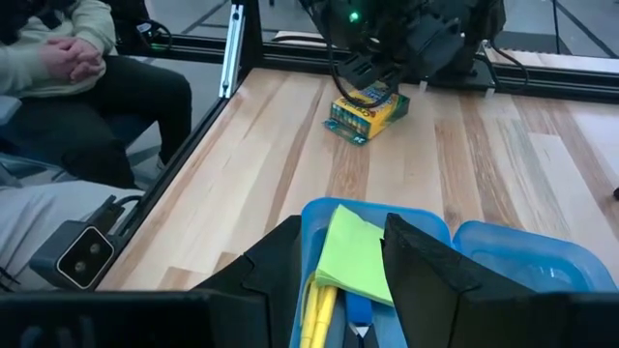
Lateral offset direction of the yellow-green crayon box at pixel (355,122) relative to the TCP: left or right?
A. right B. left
A. right
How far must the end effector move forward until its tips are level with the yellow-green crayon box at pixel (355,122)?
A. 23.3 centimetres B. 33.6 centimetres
B. 33.6 centimetres
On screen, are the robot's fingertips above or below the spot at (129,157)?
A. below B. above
A. below
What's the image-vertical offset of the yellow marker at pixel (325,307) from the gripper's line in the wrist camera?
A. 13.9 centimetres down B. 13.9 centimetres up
A. 13.9 centimetres down
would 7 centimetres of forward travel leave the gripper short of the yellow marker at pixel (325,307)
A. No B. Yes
B. Yes
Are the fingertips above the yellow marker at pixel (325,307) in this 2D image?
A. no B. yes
B. yes
